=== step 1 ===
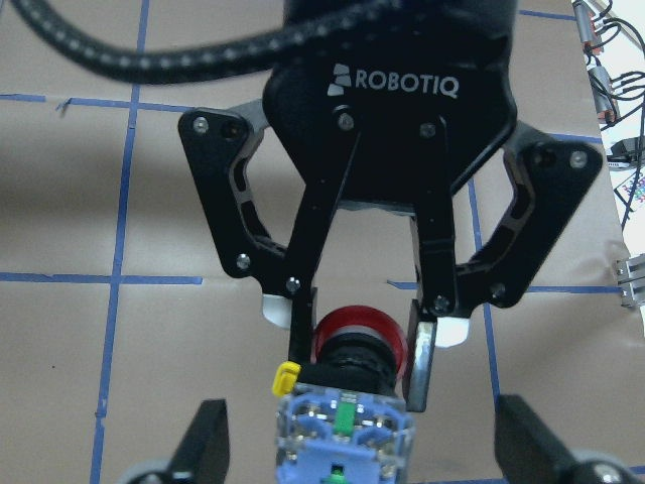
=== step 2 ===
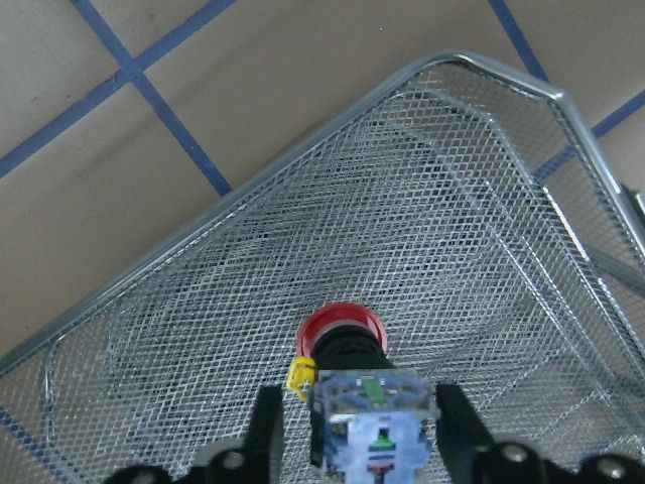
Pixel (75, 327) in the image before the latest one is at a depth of 54 centimetres.
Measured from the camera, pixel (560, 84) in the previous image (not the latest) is 77 centimetres away.
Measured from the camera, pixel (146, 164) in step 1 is 61 centimetres away.
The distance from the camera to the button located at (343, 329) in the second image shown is 25 centimetres.
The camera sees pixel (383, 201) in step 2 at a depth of 33 centimetres.
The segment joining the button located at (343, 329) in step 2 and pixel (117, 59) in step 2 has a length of 24 centimetres.
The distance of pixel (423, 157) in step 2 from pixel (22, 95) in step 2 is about 28 centimetres.
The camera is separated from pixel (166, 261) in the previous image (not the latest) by 58 centimetres.
